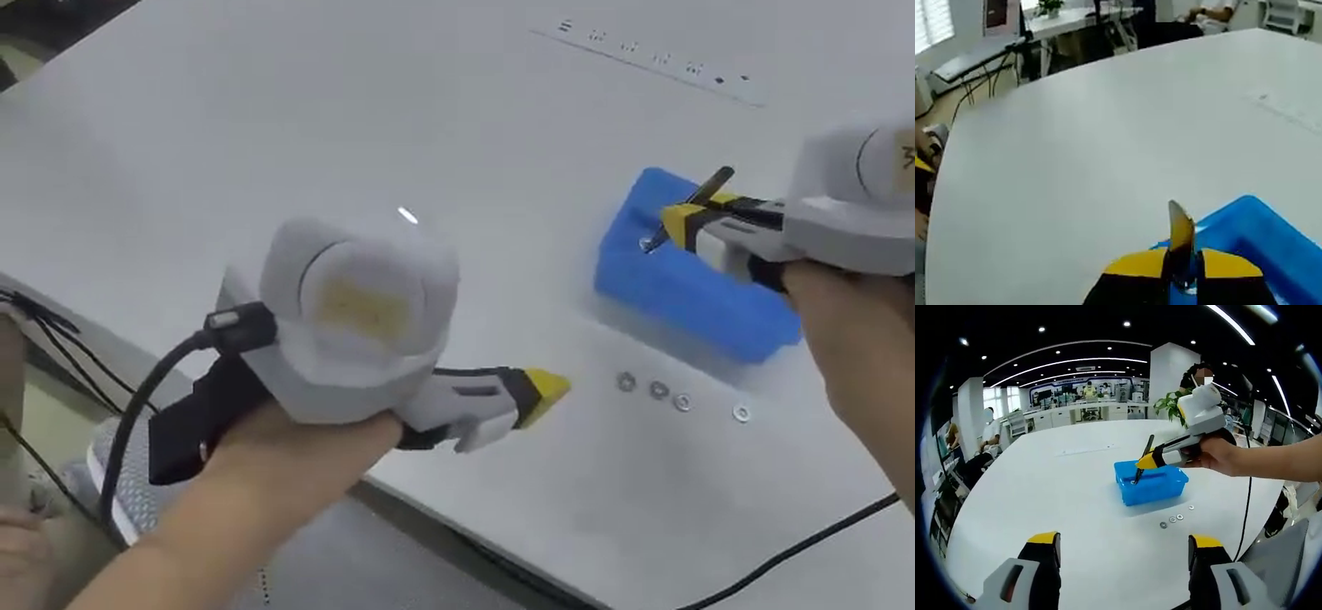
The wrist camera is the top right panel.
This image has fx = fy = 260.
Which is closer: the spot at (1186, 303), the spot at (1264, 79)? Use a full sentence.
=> Between the spot at (1186, 303) and the spot at (1264, 79), the one more in the foreground is the spot at (1186, 303).
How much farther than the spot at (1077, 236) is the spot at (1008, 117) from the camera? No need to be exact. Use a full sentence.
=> The extra depth of the spot at (1008, 117) over the spot at (1077, 236) is 0.27 metres.
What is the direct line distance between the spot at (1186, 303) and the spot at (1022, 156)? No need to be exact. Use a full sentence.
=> The distance separating the spot at (1186, 303) and the spot at (1022, 156) is roughly 0.31 metres.
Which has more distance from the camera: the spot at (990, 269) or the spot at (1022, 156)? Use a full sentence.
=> Between the spot at (990, 269) and the spot at (1022, 156), the one that lies farther from the camera is the spot at (1022, 156).
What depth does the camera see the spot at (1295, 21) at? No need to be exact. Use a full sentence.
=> From where the picture was taken, the spot at (1295, 21) is about 1.77 metres away.
